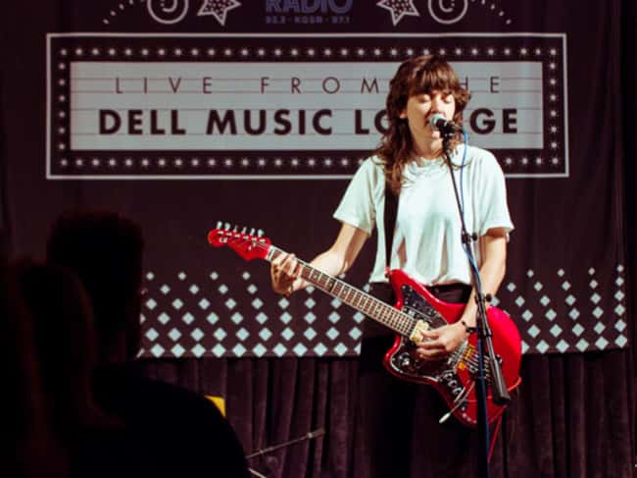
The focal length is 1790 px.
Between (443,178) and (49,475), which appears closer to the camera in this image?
(49,475)

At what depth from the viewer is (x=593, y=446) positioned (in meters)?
8.67

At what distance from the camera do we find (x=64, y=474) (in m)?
2.08

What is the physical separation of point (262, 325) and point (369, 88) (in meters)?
1.26

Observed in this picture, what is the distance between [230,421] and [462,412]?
246cm

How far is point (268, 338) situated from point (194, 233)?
61 centimetres

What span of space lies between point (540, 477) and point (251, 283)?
5.51 feet

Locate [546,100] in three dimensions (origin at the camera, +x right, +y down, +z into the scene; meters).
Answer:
(1.11, -0.67, 8.67)

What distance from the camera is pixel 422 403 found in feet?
20.2

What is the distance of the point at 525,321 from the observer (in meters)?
8.43

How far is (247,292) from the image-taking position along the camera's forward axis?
845cm

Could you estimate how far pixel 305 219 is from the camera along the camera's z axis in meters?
8.51

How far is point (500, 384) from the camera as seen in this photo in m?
5.26

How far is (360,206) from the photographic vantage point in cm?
680

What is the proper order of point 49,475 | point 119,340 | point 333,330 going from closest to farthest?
point 49,475, point 119,340, point 333,330

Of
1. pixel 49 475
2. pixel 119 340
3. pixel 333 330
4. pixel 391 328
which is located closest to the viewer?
pixel 49 475

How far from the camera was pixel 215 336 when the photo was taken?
331 inches

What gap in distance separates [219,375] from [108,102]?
1420mm

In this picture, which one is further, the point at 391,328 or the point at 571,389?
the point at 571,389

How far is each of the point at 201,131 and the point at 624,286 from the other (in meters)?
2.17

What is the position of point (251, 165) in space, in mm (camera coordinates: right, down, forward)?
(-324, -355, 8616)

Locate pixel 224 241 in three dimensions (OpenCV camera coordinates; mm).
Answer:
(-365, 11, 6963)

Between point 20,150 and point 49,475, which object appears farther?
point 20,150
